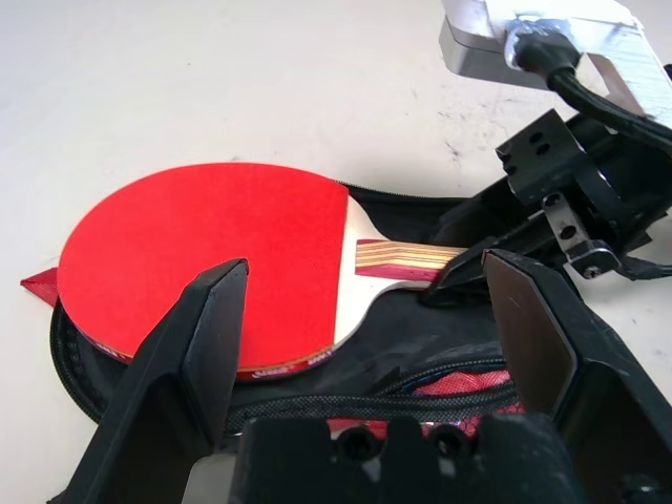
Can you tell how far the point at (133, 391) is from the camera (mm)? Close to 74 millimeters.
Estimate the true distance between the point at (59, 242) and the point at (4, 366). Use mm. They're about 80 millimeters apart.
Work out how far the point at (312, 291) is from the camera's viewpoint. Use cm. The camera is 21 centimeters from the point at (312, 291).
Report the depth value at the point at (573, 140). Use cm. I'd say 17 centimeters.
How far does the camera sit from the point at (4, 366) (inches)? Roughly 8 inches from the viewpoint.
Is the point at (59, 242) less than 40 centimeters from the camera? yes
